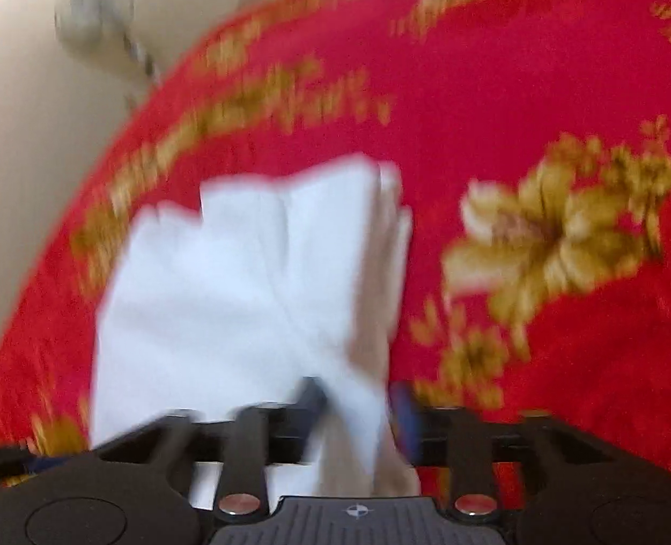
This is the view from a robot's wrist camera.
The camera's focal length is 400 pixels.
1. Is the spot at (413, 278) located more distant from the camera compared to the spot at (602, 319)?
yes
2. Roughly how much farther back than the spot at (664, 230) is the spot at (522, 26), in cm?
22.6 cm
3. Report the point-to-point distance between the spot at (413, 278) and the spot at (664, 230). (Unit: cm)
17.4 cm
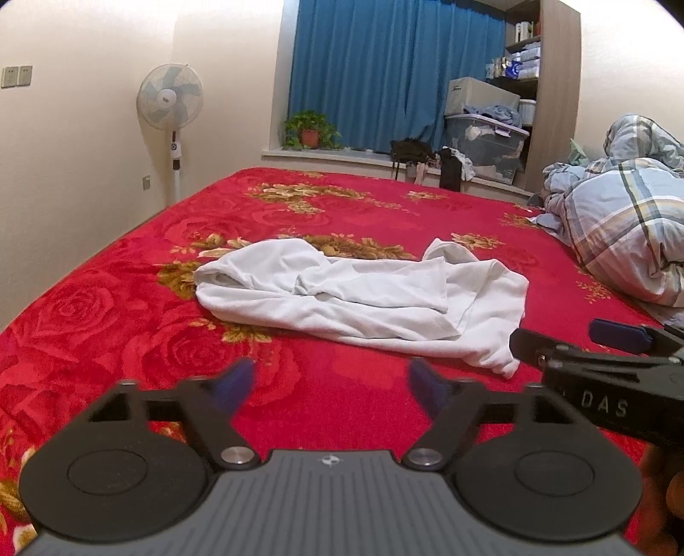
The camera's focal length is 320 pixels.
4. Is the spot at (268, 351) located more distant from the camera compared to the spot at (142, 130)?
no
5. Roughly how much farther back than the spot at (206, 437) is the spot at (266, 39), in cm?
154.7 cm
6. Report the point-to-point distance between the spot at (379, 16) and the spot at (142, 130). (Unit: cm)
209.9 cm
